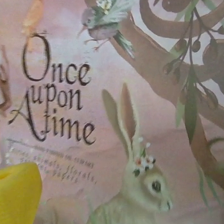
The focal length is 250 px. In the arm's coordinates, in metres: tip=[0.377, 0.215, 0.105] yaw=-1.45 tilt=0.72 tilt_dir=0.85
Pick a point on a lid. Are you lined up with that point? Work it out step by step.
Lid: pixel (108, 72)
Going straight down, the gripper lands at: (157, 169)
Offset right in the picture ≈ -0.024 m
Offset up in the picture ≈ 0.040 m
Picture right, in the arm's axes = (cos(yaw), sin(yaw)) = (cos(-1.45), sin(-1.45)) = (0.121, -0.993)
Picture up, in the arm's axes = (-sin(yaw), cos(yaw)) = (0.993, 0.121)
Move = offset right · picture right + offset up · picture up = -0.024 · (0.121, -0.993) + 0.040 · (0.993, 0.121) = (0.037, 0.029) m
Goal = tip + move = (0.377, 0.215) + (0.037, 0.029) = (0.414, 0.244) m
Distance to move = √(0.037² + 0.029²) = 0.047 m
Lined up (within 0.02 m)? 0.047 ≥ 0.02, so no
